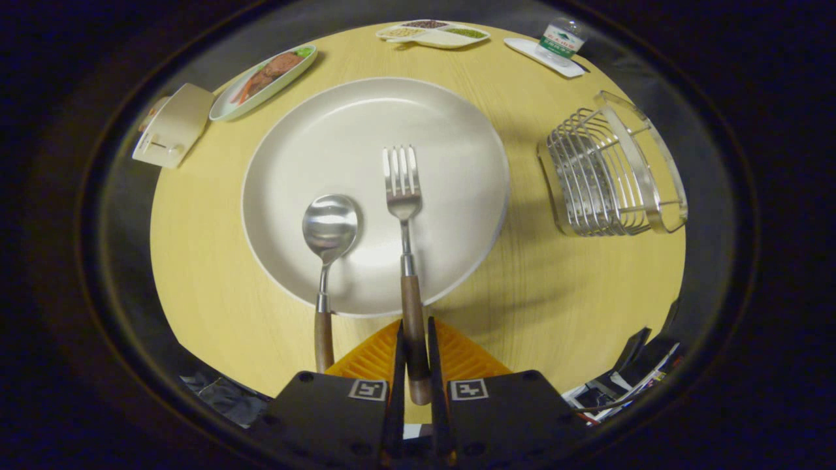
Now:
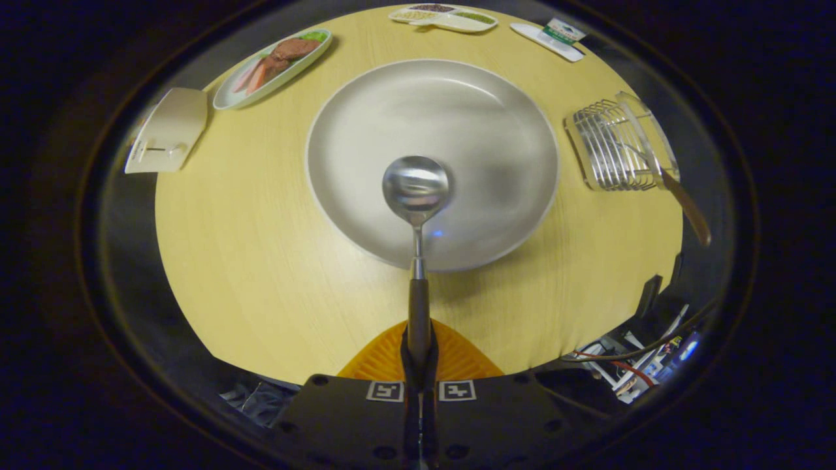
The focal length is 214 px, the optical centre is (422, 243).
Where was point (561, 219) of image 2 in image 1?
[515, 266]
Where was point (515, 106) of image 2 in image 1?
[470, 130]
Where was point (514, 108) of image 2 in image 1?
[468, 132]
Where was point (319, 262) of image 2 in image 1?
[257, 277]
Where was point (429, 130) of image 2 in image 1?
[367, 157]
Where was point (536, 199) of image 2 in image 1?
[473, 241]
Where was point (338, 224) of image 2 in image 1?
[262, 245]
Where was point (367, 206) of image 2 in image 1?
[294, 231]
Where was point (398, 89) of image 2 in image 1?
[350, 112]
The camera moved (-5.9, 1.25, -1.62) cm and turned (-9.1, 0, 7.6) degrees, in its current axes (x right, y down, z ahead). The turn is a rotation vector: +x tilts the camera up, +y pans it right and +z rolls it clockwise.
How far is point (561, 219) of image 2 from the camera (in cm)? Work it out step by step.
Same point in image 1: (515, 266)
Lens distortion: too large to triangulate
Estimated depth ≈ 17.1 cm
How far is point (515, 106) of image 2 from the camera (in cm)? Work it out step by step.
Same point in image 1: (470, 130)
Lens distortion: too large to triangulate
Estimated depth ≈ 13.6 cm
